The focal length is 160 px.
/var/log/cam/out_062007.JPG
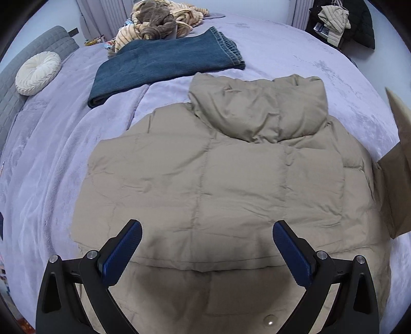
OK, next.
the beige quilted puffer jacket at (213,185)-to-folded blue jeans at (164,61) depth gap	148 mm
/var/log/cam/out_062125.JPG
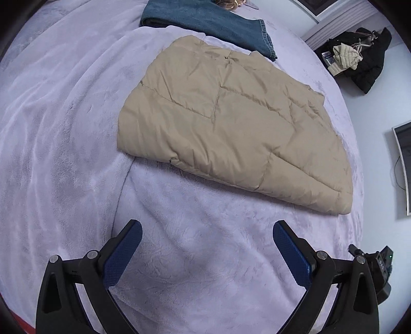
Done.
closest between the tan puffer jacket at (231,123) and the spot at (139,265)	the spot at (139,265)
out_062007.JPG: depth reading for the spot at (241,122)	198 mm
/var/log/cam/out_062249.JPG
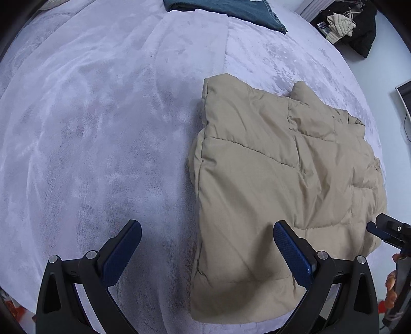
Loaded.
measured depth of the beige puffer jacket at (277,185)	131 mm
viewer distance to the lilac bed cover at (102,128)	147 mm
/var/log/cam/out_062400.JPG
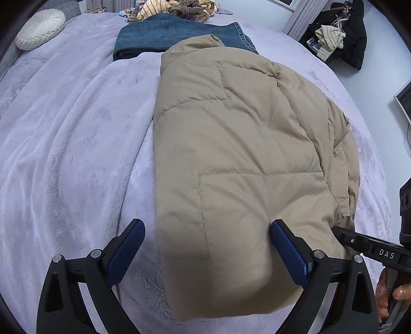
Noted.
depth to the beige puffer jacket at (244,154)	112 mm
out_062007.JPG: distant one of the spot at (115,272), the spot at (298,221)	the spot at (298,221)
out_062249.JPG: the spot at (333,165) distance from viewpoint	151 mm
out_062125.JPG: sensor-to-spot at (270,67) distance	265 mm
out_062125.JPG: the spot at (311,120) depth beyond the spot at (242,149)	78 mm
